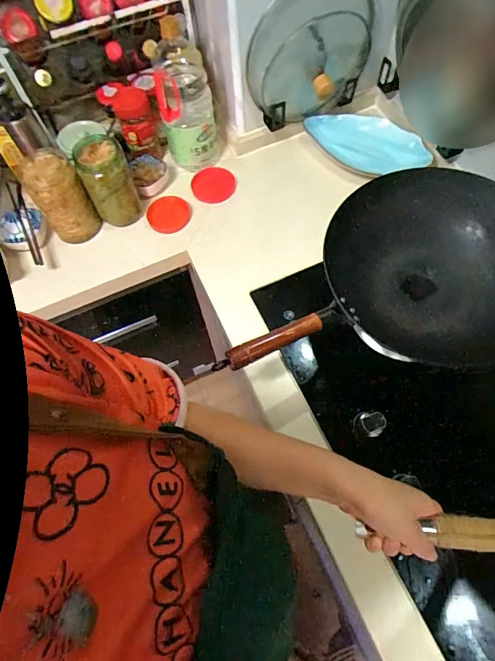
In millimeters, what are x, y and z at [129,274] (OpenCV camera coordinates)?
(-253, -121, 880)

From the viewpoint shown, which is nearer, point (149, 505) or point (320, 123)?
point (149, 505)

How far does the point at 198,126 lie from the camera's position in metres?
0.857

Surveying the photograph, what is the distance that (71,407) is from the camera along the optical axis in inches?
11.04

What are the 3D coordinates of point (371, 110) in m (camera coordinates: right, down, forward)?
(0.313, -0.553, 1.032)

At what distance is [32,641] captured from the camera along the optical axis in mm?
200

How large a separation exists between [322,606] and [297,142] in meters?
1.288

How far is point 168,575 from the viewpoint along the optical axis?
282 millimetres

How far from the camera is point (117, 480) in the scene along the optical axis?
28.5 cm

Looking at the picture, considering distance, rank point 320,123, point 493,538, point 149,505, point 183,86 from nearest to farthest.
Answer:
point 149,505 < point 493,538 < point 183,86 < point 320,123

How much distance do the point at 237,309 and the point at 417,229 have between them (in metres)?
0.412

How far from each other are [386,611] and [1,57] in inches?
46.96

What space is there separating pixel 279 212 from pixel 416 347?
450 millimetres

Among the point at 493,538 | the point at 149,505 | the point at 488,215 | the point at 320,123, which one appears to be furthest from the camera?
the point at 320,123

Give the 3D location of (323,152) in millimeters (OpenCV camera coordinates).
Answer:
(177, -416, 960)

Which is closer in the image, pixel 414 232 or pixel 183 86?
pixel 414 232

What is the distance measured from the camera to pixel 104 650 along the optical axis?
22.3 centimetres

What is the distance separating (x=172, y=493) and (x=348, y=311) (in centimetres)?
41.3

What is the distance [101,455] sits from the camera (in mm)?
282

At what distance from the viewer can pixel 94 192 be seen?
0.803m

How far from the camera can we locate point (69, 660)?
0.207 meters

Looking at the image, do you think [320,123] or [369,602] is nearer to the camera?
[369,602]

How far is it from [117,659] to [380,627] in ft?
1.572
